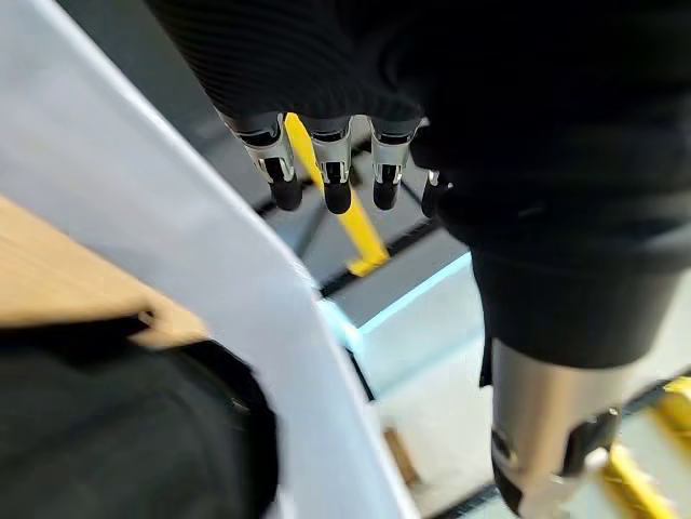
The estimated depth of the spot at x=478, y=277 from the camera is 0.069 m.
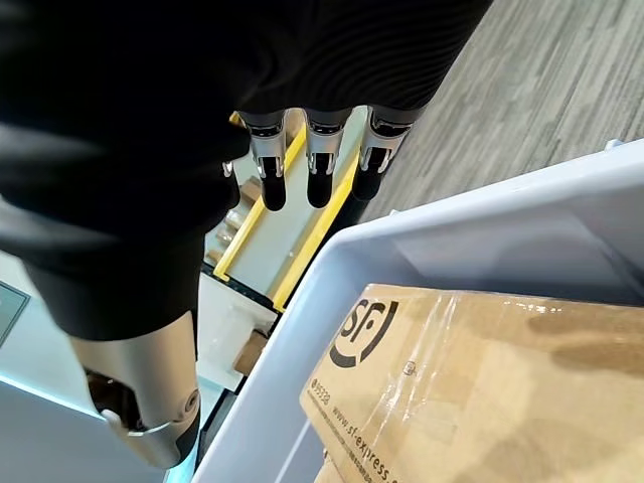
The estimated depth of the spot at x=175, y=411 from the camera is 0.082 m.
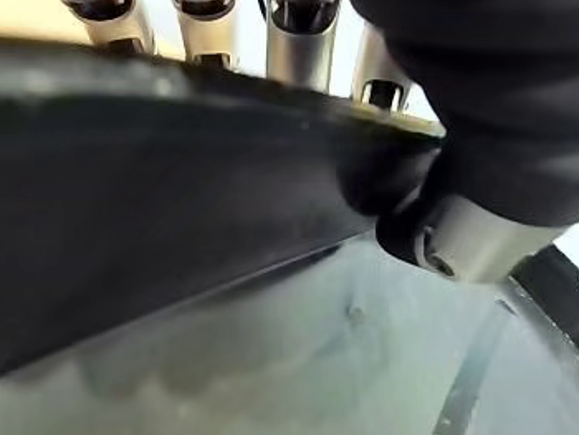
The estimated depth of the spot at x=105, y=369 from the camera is 0.112 m.
